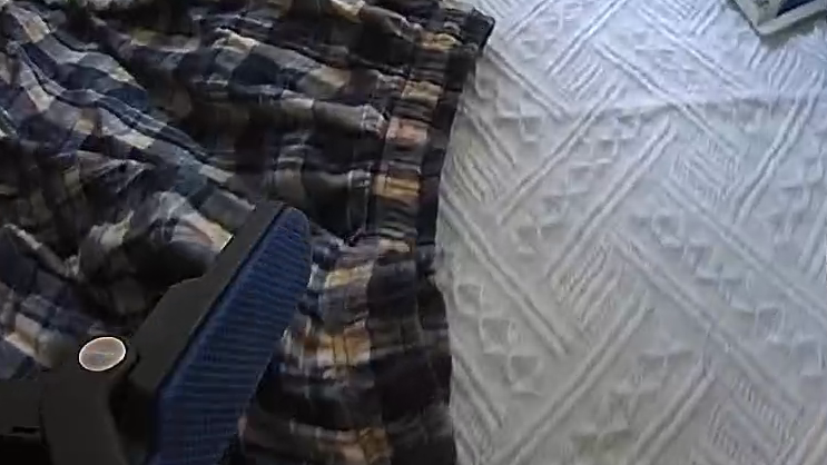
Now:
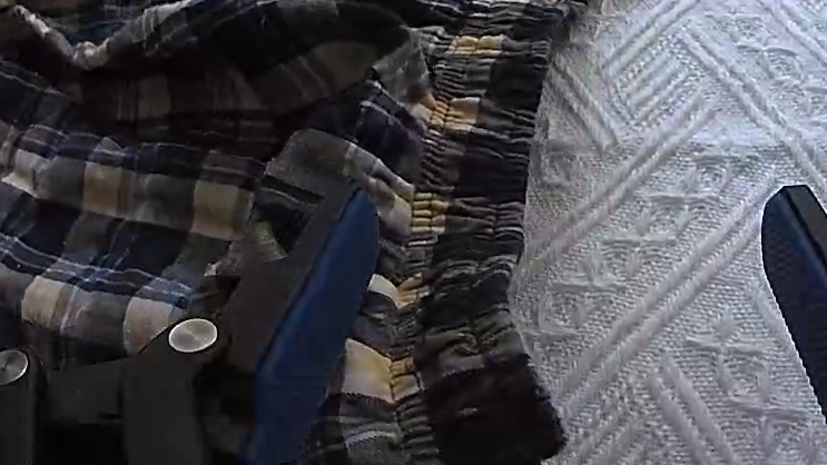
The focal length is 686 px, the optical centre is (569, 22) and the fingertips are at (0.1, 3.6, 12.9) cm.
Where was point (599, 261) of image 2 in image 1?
[568, 180]
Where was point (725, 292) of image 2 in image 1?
[649, 187]
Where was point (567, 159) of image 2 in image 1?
[536, 126]
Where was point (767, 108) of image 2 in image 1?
[658, 85]
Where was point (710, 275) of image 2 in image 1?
[638, 179]
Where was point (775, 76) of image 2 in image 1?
[660, 65]
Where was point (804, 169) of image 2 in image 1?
[685, 116]
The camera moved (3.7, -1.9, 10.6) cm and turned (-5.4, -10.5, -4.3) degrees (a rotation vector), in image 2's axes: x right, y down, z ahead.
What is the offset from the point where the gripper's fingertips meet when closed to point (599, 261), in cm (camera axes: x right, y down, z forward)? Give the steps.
In image 1: (568, 180)
Lens distortion: small
Without the rotation = (568, 180) rotated by (5.4, 10.5, 4.3) degrees = (684, 119)
Disparity in y = 119 - 261 = -142 px
Pixels from centre = 119 - 22 = 97 px
Depth = (focal length * move down - pixels from centre * move ahead) / disparity = (686 * (-1.9) - 97 * 10.6) / (-142) = (-1303.4 - 1028.2) / (-142) = -2331.6 / (-142) = 16.4 cm
Right of the camera ~ 0.7 cm
Down from the camera ~ 6.0 cm
From the fingertips = (right, down, depth) - fingertips = (0.7, 6.0, 16.4) - (0.1, 3.6, 12.9) = (0.6, 2.4, 3.5) cm
Between the fingers? no
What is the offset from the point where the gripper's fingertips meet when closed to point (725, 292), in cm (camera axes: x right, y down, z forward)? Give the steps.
In image 1: (649, 187)
Lens distortion: large, but it mostly cancels out here
Without the rotation = (649, 187) rotated by (5.4, 10.5, 4.3) degrees = (767, 135)
Disparity in y = 135 - 292 = -157 px
Pixels from centre = 135 - 22 = 113 px
Depth = (focal length * move down - pixels from centre * move ahead) / disparity = (686 * (-1.9) - 113 * 10.6) / (-157) = (-1303.4 - 1197.8) / (-157) = -2501.2 / (-157) = 15.9 cm
Right of the camera ~ 3.9 cm
Down from the camera ~ 6.8 cm
From the fingertips = (right, down, depth) - fingertips = (3.9, 6.8, 15.9) - (0.1, 3.6, 12.9) = (3.8, 3.2, 3.0) cm
Between the fingers? no
